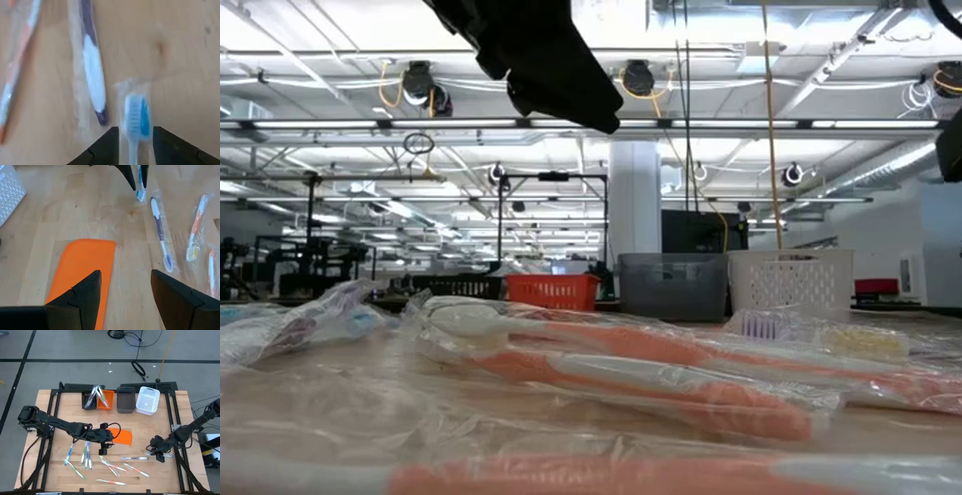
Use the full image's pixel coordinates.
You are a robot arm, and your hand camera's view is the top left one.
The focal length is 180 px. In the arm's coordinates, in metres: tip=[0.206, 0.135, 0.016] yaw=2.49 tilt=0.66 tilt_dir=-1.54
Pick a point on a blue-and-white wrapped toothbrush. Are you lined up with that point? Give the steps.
Blue-and-white wrapped toothbrush: pixel (135, 121)
Where the gripper would land, going straight down: (141, 132)
Offset right in the picture ≈ -0.004 m
Offset up in the picture ≈ 0.007 m
Picture right, in the arm's axes = (cos(yaw), sin(yaw)) = (cos(2.49), sin(2.49)) = (-0.795, 0.606)
Picture up, in the arm's axes = (-sin(yaw), cos(yaw)) = (-0.606, -0.795)
Move = offset right × picture right + offset up × picture up = -0.004 × (-0.795, 0.606) + 0.007 × (-0.606, -0.795) = (-0.001, -0.008) m
Target = tip + move = (0.206, 0.135) + (-0.001, -0.008) = (0.205, 0.127) m
Length of the move = √((-0.001)² + (-0.008)²) = 0.008 m
Lined up (within 0.02 m)? 0.008 < 0.02, so yes
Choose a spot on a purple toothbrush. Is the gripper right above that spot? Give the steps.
Purple toothbrush: pixel (94, 66)
Where the gripper would land, going straight down: (141, 132)
Offset right in the picture ≈ -0.038 m
Offset up in the picture ≈ 0.049 m
Picture right, in the arm's axes = (cos(yaw), sin(yaw)) = (cos(2.49), sin(2.49)) = (-0.795, 0.606)
Picture up, in the arm's axes = (-sin(yaw), cos(yaw)) = (-0.606, -0.795)
Move = offset right × picture right + offset up × picture up = -0.038 × (-0.795, 0.606) + 0.049 × (-0.606, -0.795) = (0.001, -0.062) m
Target = tip + move = (0.206, 0.135) + (0.001, -0.062) = (0.207, 0.073) m
Length of the move = √(0.001² + (-0.062)²) = 0.062 m
Lined up (within 0.02 m)? 0.062 ≥ 0.02, so no
